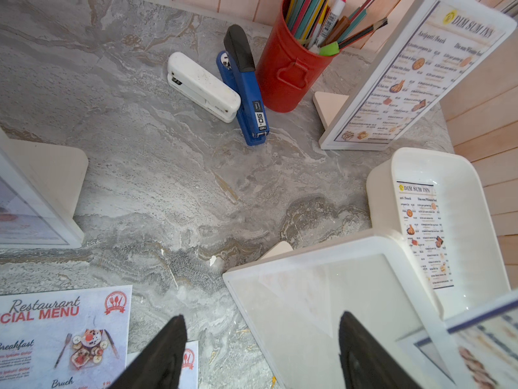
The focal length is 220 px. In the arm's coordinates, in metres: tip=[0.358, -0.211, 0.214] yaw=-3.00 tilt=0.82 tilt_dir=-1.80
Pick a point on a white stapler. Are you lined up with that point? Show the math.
White stapler: pixel (202, 86)
Spot straight below the gripper: (205, 285)
Offset right in the image ≈ -0.026 m
Offset up in the image ≈ 0.234 m
Image right, in the arm's axes = (cos(yaw), sin(yaw)) = (cos(-3.00), sin(-3.00)) = (-0.990, -0.141)
Image up, in the arm's axes = (-sin(yaw), cos(yaw)) = (0.141, -0.990)
Move = offset right × image right + offset up × image up = -0.026 × (-0.990, -0.141) + 0.234 × (0.141, -0.990) = (0.059, -0.228) m
New position = tip + move = (0.358, -0.211) + (0.059, -0.228) = (0.417, -0.439) m
Distance to move = √(0.059² + (-0.228)²) = 0.236 m
Lined up (within 0.02 m)? 0.236 ≥ 0.02, so no
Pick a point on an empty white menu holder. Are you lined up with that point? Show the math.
Empty white menu holder: pixel (327, 302)
Spot straight below the gripper: (205, 285)
Offset right in the image ≈ 0.060 m
Offset up in the image ≈ 0.001 m
Image right, in the arm's axes = (cos(yaw), sin(yaw)) = (cos(-3.00), sin(-3.00)) = (-0.990, -0.141)
Image up, in the arm's axes = (-sin(yaw), cos(yaw)) = (0.141, -0.990)
Move = offset right × image right + offset up × image up = 0.060 × (-0.990, -0.141) + 0.001 × (0.141, -0.990) = (-0.059, -0.009) m
New position = tip + move = (0.358, -0.211) + (-0.059, -0.009) = (0.299, -0.220) m
Distance to move = √((-0.059)² + (-0.009)²) = 0.060 m
Lined up (within 0.02 m)? 0.060 ≥ 0.02, so no
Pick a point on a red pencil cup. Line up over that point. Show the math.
Red pencil cup: pixel (287, 76)
Spot straight below the gripper: (205, 285)
Offset right in the image ≈ 0.082 m
Offset up in the image ≈ 0.253 m
Image right, in the arm's axes = (cos(yaw), sin(yaw)) = (cos(-3.00), sin(-3.00)) = (-0.990, -0.141)
Image up, in the arm's axes = (-sin(yaw), cos(yaw)) = (0.141, -0.990)
Move = offset right × image right + offset up × image up = 0.082 × (-0.990, -0.141) + 0.253 × (0.141, -0.990) = (-0.046, -0.262) m
New position = tip + move = (0.358, -0.211) + (-0.046, -0.262) = (0.312, -0.473) m
Distance to move = √((-0.046)² + (-0.262)²) = 0.266 m
Lined up to begin with (within 0.02 m)? 0.266 ≥ 0.02, so no
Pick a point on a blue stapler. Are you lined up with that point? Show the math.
Blue stapler: pixel (248, 91)
Spot straight below the gripper: (205, 285)
Offset right in the image ≈ 0.035 m
Offset up in the image ≈ 0.238 m
Image right, in the arm's axes = (cos(yaw), sin(yaw)) = (cos(-3.00), sin(-3.00)) = (-0.990, -0.141)
Image up, in the arm's axes = (-sin(yaw), cos(yaw)) = (0.141, -0.990)
Move = offset right × image right + offset up × image up = 0.035 × (-0.990, -0.141) + 0.238 × (0.141, -0.990) = (-0.001, -0.241) m
New position = tip + move = (0.358, -0.211) + (-0.001, -0.241) = (0.357, -0.452) m
Distance to move = √((-0.001)² + (-0.241)²) = 0.241 m
Lined up (within 0.02 m)? 0.241 ≥ 0.02, so no
